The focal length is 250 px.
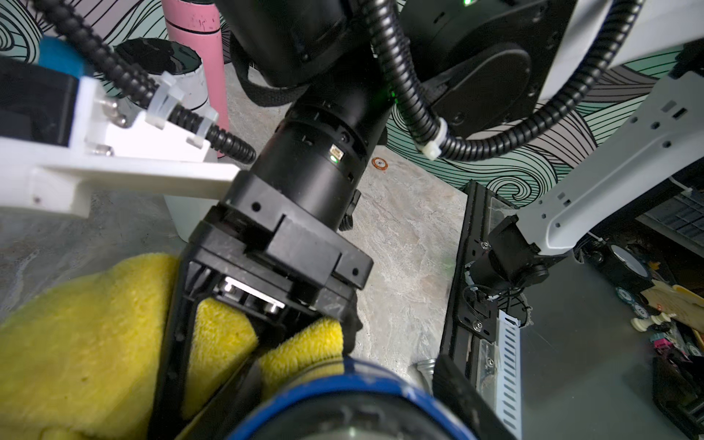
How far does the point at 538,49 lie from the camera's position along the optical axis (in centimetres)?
11.8

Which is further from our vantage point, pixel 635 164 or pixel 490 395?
pixel 490 395

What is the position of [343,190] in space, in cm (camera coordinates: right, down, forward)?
(-0.2, -1.6, 12.9)

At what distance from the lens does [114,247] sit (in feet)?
1.054

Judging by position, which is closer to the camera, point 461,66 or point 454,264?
point 461,66

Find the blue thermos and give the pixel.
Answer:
(343,384)

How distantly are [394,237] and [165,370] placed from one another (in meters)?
0.411

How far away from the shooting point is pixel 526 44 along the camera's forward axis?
115mm

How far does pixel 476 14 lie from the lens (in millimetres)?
107

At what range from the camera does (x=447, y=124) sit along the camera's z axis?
0.125 meters

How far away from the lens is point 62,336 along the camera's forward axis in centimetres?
8.2

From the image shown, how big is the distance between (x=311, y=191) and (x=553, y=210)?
0.320m

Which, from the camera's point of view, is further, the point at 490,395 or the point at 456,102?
the point at 490,395

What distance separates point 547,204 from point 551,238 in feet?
0.132

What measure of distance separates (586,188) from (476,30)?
0.845 ft

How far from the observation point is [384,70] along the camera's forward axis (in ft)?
0.329

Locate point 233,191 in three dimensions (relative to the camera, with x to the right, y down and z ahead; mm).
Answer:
(-39, -11, 84)

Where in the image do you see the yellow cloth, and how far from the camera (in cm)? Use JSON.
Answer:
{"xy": [76, 343], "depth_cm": 8.2}

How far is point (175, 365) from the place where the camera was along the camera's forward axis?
9.7cm

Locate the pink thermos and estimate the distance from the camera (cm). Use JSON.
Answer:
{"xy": [194, 30], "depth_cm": 30.5}
